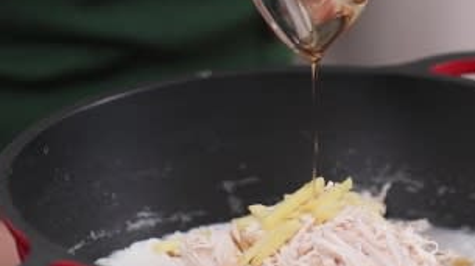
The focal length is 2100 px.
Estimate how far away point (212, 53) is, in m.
1.105
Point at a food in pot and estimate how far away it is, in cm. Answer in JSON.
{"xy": [324, 252], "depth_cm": 83.0}
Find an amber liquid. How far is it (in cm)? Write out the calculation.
Position in the image: (315, 117)
Endpoints: (313, 178), (315, 58)
Apparent size = √((315 − 313)² + (178 − 58)²) = 120 px
Real size ≈ 5.3 cm
Distance = focal length × real size / apparent size = 2100 × 5.3 / 120 = 92.8 cm
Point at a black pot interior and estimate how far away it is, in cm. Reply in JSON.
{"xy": [358, 137], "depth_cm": 92.9}
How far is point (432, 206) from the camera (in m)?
0.925
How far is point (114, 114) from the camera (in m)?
0.871
